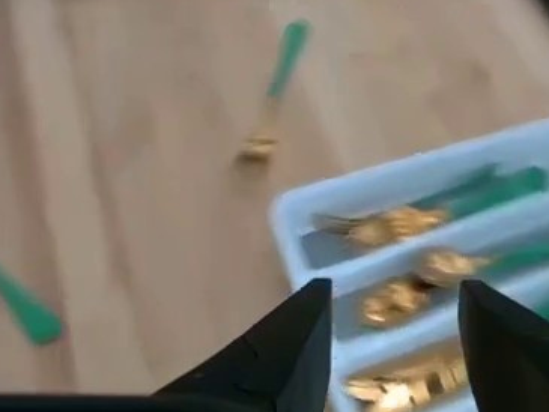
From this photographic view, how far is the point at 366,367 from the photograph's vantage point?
33.9cm

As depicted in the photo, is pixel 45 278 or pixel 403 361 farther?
pixel 45 278

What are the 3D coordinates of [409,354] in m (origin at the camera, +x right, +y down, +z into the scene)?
(0.098, 0.108, 0.341)

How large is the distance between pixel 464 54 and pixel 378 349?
1.058ft

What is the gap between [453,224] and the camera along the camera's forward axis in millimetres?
363

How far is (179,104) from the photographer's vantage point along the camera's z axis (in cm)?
45.9

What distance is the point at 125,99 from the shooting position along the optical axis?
0.46 metres

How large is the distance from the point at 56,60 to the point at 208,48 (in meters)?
0.14

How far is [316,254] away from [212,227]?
0.09 metres

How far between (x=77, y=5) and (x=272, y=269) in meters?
0.34

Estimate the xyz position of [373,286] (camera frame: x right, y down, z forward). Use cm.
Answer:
(7.6, 6.1, 36.4)

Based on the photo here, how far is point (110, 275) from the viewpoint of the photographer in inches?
15.16

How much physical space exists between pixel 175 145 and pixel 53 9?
20.7 centimetres

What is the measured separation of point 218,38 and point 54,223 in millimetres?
231

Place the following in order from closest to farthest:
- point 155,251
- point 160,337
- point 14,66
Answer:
point 160,337, point 155,251, point 14,66

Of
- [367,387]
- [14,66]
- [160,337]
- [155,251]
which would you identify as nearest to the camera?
[367,387]

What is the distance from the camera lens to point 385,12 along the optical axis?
0.51m

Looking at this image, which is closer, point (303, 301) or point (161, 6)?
point (303, 301)

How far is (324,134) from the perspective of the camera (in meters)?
0.44

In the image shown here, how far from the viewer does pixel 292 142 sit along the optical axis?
1.434 feet

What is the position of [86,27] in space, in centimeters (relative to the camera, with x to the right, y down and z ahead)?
(-17.8, -17.2, 50.5)

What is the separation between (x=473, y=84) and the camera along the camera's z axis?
46.5cm

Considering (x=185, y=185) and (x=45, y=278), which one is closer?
(x=45, y=278)
